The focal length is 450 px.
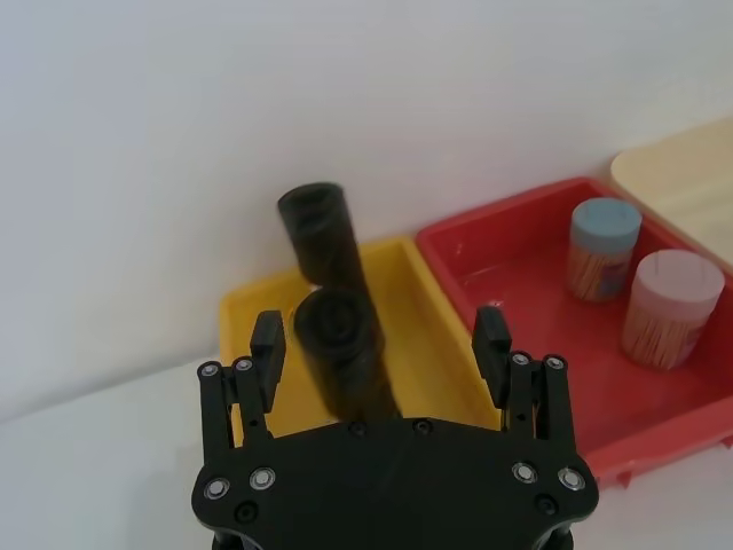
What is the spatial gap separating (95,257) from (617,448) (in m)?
0.368

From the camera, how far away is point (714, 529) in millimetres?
276

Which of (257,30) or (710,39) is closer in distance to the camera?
(257,30)

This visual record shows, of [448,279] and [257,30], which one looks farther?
[448,279]

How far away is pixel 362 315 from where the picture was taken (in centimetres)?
22.6

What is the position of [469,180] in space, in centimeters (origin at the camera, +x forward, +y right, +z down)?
(40.3, 9.3, -8.6)

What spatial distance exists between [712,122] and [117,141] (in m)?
0.555

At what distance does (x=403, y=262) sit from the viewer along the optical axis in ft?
1.365

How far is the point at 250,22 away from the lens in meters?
0.278

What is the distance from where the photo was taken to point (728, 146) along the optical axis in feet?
1.574

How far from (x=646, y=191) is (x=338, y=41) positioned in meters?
0.363

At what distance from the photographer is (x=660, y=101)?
42.4 centimetres

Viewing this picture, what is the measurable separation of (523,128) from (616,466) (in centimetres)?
27.8

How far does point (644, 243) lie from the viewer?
14.21 inches

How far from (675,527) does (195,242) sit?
15.14 inches

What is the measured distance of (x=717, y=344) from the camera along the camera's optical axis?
1.047 feet

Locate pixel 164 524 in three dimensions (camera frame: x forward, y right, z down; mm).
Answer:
(329, -148, 182)

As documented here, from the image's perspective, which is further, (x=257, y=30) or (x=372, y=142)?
(x=372, y=142)

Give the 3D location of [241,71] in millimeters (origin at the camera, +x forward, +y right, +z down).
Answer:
(292, -81, -134)

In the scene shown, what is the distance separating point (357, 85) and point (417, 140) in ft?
0.225

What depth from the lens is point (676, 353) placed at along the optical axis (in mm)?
324

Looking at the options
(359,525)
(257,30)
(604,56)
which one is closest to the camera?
(359,525)

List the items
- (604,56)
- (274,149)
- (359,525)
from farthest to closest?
(604,56), (274,149), (359,525)
